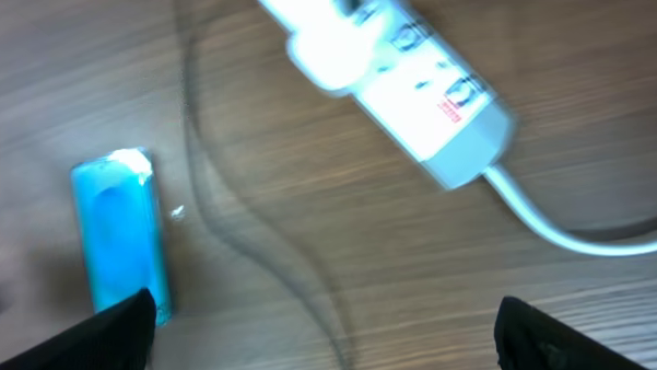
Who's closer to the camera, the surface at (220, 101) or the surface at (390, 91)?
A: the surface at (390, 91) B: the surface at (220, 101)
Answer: A
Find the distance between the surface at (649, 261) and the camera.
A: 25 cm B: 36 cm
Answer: A
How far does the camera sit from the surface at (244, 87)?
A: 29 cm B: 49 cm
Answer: A
